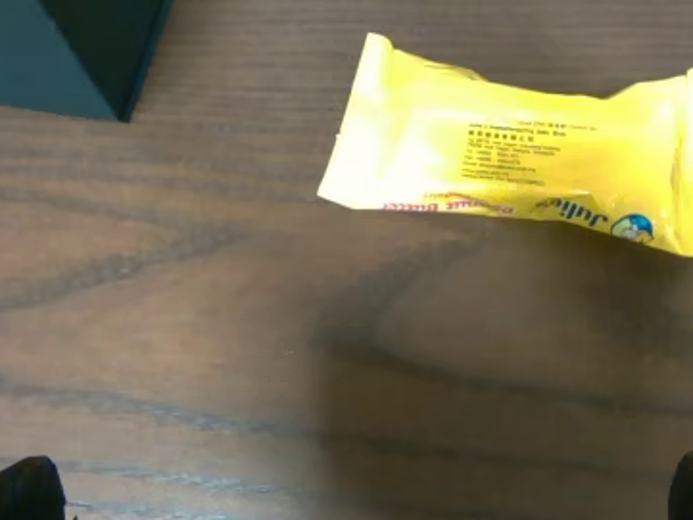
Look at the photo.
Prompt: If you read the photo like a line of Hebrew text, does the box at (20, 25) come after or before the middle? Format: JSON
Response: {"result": "after"}

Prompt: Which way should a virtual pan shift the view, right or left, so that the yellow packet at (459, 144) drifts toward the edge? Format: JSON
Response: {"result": "left"}

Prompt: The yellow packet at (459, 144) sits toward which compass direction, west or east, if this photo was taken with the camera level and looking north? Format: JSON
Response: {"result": "east"}

